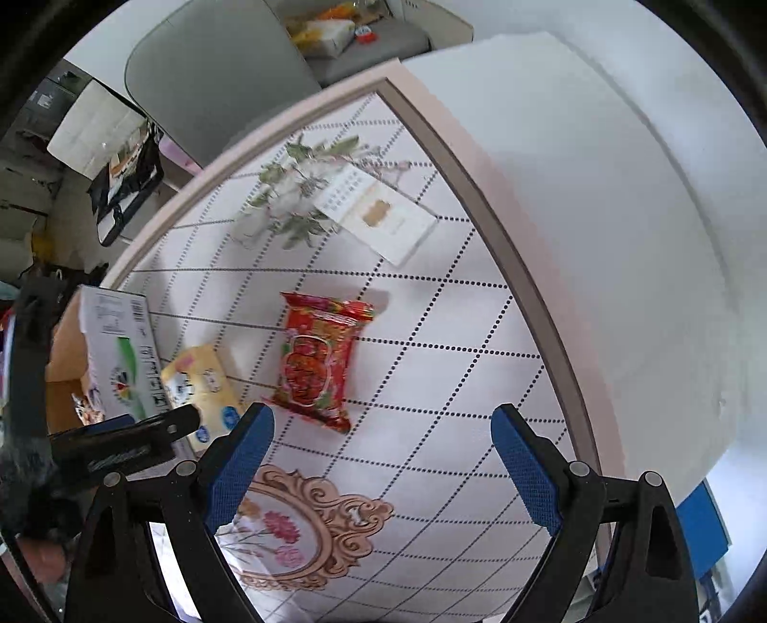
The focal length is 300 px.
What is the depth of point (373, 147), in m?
0.26
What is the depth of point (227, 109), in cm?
53.1
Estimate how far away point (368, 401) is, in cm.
25.4
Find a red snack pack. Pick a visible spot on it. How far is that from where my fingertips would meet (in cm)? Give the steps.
Where the fingertips would meet: at (383, 406), depth ≈ 12.9 cm
Red snack pack: at (323, 327), depth ≈ 23.3 cm
Ahead = object depth - fingertip depth = 23.3 - 12.9 = 10.4 cm
Right of the fingertips ≈ -4.6 cm
Down from the fingertips ≈ -3.5 cm
Straight-line distance = √(ahead² + right² + down²) = √(10.4² + (-4.6)² + (-3.5)²) = 11.9 cm
